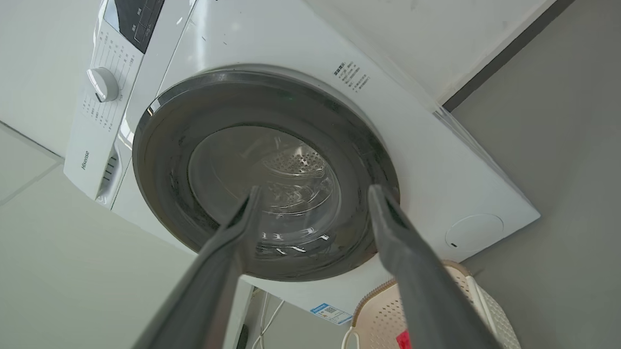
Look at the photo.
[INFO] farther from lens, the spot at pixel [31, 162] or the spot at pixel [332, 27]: spot at pixel [31, 162]
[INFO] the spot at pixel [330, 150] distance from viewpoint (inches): 16.6
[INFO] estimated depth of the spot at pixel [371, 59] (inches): 14.7
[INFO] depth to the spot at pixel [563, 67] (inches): 26.7
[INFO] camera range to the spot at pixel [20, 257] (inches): 31.9
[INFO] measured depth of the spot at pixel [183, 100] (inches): 14.9
